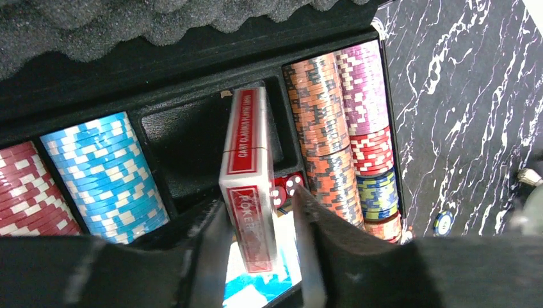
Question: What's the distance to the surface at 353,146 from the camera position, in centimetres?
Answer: About 22.7 cm.

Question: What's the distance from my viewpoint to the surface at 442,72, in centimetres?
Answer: About 32.4 cm.

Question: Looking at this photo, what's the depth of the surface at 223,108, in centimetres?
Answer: About 19.6 cm.

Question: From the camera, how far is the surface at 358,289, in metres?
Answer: About 0.053 m.

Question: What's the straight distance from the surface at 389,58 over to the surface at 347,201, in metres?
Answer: About 0.161 m.

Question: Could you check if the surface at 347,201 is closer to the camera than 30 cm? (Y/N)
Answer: Y.

